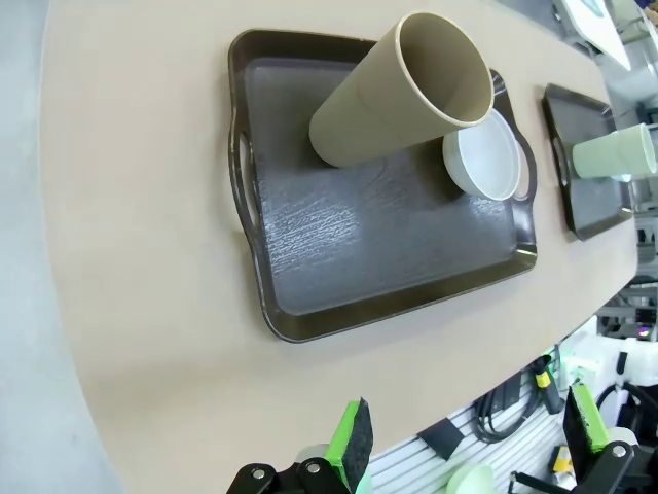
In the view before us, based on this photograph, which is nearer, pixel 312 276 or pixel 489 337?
pixel 312 276

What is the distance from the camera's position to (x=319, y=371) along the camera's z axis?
0.354 meters

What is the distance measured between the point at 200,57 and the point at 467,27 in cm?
42.2

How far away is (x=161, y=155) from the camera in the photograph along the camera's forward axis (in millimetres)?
285

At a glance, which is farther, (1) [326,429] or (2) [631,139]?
(2) [631,139]

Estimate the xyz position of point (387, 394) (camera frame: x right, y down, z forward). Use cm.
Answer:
(6.6, 16.0, 39.6)

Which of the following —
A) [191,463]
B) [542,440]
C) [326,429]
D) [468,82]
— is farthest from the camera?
[542,440]

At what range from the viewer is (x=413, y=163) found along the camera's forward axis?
41.0 centimetres

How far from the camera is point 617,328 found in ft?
6.806

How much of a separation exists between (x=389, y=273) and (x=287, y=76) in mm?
227

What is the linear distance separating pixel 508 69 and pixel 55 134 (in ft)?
2.114

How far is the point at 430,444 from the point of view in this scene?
59.4 centimetres

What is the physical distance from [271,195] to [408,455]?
53.1cm

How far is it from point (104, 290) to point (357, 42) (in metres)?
0.349

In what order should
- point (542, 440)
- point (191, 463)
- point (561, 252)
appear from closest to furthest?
point (191, 463) → point (561, 252) → point (542, 440)

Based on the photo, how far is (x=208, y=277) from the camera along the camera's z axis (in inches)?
11.95

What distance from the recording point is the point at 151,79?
278mm

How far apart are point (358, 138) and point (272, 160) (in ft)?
0.289

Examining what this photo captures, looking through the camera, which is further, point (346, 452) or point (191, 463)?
point (191, 463)

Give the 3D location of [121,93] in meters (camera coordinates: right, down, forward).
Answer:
(-0.178, -0.138, 0.266)

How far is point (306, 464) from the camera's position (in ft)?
0.289

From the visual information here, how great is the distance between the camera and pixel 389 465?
0.575 meters

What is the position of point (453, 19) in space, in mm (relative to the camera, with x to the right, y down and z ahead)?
(191, -356, 467)
